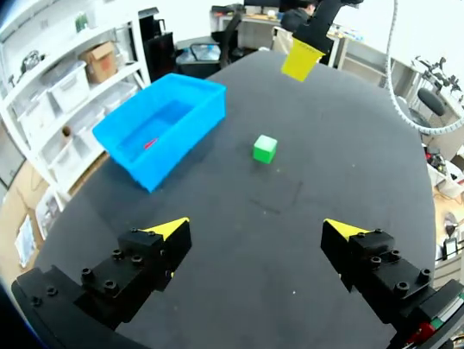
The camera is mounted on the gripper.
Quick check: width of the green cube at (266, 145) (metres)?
0.034 m wide.
